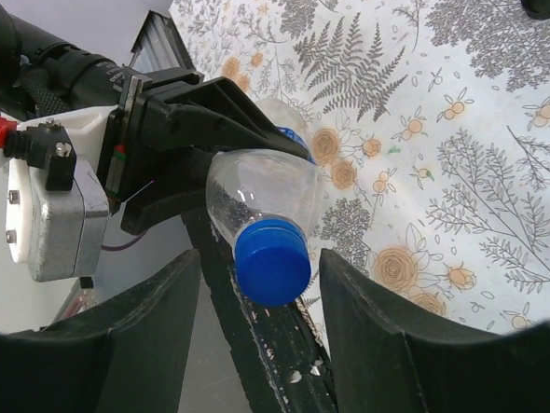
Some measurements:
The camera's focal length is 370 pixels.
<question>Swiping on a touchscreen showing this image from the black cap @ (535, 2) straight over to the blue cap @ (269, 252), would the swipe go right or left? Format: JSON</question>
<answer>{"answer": "left"}</answer>
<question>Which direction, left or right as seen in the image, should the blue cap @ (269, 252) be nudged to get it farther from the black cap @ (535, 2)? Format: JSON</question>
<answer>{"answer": "left"}</answer>
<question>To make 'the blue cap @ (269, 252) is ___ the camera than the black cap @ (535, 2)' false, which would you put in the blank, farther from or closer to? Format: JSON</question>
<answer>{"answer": "farther from"}</answer>
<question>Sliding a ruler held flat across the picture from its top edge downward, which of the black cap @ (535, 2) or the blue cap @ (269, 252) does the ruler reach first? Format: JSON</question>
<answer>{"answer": "the black cap"}</answer>
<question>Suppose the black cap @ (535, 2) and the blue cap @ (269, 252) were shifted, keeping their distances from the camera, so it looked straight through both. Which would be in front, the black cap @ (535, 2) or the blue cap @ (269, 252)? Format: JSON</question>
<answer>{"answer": "the blue cap"}</answer>
